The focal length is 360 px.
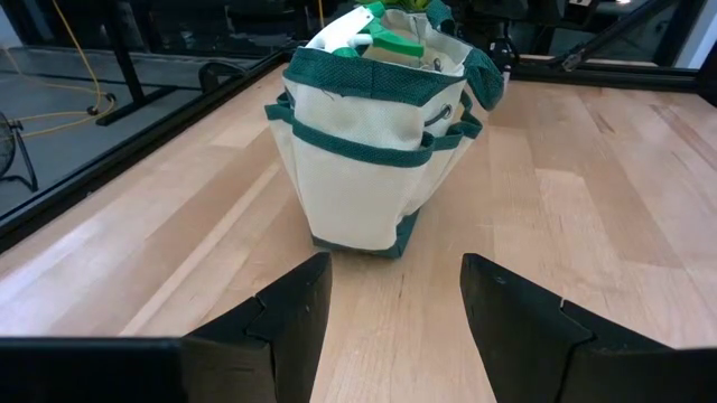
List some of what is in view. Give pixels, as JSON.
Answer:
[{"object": "green translucent spray bottle", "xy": [387, 44]}]

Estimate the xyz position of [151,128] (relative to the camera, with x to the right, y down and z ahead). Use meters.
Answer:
(-0.257, -0.094, 0.440)

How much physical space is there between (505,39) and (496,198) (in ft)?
1.294

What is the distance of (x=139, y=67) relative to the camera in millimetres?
3362

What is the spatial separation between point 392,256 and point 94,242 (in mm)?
249

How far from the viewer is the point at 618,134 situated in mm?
469

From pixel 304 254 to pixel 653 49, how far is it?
3943 millimetres

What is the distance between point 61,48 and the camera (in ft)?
11.906

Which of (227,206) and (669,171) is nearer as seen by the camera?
(227,206)

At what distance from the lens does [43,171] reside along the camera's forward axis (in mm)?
1914

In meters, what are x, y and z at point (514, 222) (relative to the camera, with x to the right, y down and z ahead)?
(0.137, 0.015, 0.325)

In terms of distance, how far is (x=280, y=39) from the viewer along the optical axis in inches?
106.18

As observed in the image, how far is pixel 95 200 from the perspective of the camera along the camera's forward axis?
0.346 m

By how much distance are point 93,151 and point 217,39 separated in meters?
1.826

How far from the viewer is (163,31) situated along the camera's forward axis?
347.8 centimetres

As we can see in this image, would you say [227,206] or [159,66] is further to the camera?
[159,66]

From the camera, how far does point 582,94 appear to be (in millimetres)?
587

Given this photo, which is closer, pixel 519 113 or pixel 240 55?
pixel 519 113
